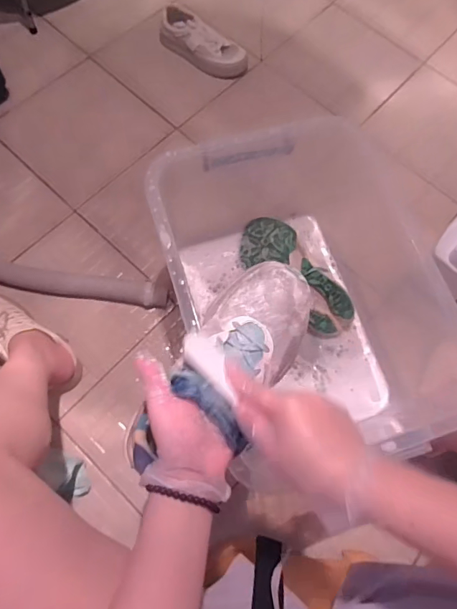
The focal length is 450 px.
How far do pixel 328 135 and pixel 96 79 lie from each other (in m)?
0.570

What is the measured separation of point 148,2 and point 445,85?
2.600 ft

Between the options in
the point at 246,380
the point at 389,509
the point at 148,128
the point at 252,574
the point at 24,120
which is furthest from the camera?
the point at 148,128

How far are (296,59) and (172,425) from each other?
3.333ft

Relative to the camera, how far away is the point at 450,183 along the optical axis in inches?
39.40

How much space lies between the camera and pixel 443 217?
960 mm

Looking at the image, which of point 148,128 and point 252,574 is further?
point 148,128

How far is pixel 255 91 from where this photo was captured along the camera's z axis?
1047mm

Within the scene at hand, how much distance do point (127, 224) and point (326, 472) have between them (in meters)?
0.728

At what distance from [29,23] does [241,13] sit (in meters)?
0.547

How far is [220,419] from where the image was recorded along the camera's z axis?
41.3 cm

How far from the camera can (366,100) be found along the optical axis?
104.0 cm

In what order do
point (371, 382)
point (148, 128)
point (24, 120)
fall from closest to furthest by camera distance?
point (371, 382)
point (24, 120)
point (148, 128)

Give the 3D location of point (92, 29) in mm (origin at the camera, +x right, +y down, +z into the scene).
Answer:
(-340, -693, 1081)

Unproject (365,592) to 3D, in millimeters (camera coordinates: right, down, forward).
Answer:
(142, 297, 485)

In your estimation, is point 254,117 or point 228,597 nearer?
point 228,597

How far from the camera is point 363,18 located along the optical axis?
1.140 m

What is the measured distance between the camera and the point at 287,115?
102.5cm

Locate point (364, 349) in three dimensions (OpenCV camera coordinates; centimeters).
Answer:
(24.2, 7.7, 80.2)

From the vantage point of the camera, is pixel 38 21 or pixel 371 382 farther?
pixel 38 21

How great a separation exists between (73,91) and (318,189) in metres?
0.598

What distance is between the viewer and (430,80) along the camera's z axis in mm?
1094

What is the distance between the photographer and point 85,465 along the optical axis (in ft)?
2.551
